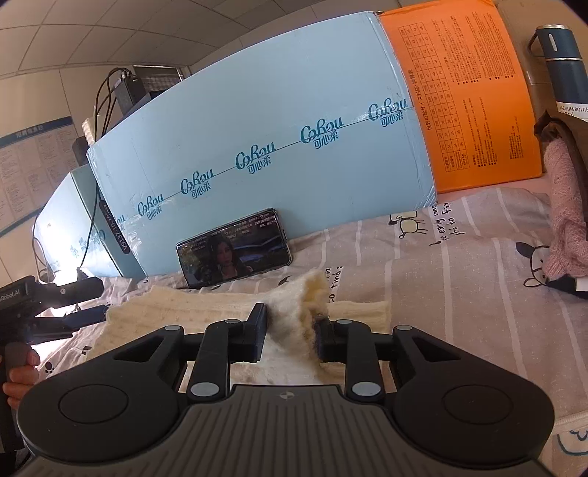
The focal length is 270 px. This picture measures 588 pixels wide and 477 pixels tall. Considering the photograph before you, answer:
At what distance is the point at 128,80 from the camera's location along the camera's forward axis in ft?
1.17

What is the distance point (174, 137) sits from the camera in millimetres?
322

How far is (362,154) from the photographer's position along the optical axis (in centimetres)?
30.9

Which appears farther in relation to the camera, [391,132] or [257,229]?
[257,229]

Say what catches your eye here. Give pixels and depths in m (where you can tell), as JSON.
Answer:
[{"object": "grey printed bedsheet", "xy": [459, 264], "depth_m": 0.176}, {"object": "phone", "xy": [233, 250], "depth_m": 0.357}, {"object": "blue vacuum bottle", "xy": [566, 70]}, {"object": "orange sheet", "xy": [467, 92], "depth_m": 0.272}, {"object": "light blue foam board", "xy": [257, 147], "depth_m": 0.319}, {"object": "cream knitted sweater", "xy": [206, 312]}]

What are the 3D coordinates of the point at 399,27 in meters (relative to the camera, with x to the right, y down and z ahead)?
(0.158, -0.298, 0.264)

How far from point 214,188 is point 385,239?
22.1 cm

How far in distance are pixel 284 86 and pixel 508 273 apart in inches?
11.65

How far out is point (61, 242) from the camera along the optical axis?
51.9 cm

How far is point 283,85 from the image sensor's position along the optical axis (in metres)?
0.28

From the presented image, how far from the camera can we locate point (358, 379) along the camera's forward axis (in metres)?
0.06

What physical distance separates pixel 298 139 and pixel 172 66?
4.34 m

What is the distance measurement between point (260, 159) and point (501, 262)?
0.28 m

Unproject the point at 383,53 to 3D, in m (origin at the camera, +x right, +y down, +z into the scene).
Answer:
(0.118, -0.228, 0.253)

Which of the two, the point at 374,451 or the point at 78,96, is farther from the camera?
the point at 78,96

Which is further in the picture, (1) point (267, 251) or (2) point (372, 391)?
(1) point (267, 251)

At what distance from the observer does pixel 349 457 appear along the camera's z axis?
3.7 centimetres

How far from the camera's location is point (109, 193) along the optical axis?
1.196 feet
